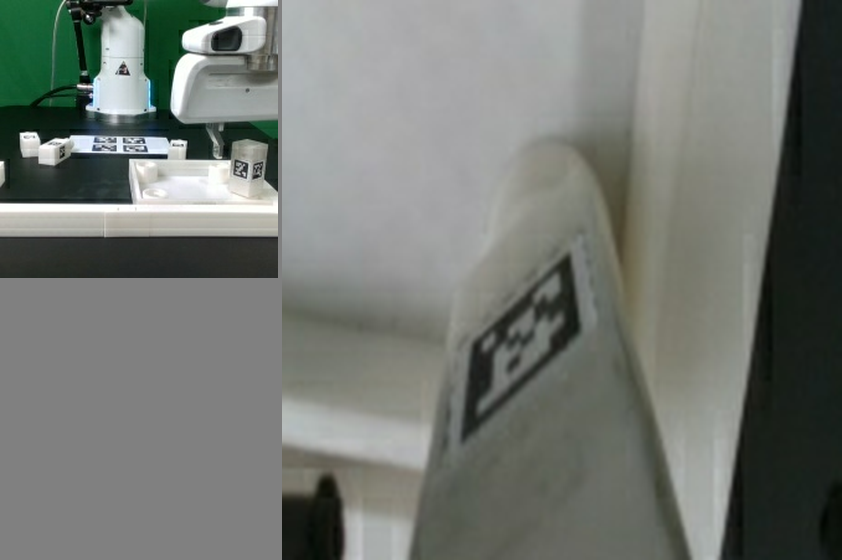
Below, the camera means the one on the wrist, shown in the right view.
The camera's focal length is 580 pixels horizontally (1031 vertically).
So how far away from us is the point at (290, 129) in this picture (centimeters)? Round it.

14 centimeters

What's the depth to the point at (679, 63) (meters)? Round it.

0.12 meters

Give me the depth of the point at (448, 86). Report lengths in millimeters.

142 millimeters

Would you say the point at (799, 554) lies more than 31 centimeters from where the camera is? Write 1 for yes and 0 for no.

0

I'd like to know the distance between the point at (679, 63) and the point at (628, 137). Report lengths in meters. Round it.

0.03 meters

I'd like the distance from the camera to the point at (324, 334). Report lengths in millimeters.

150 millimeters

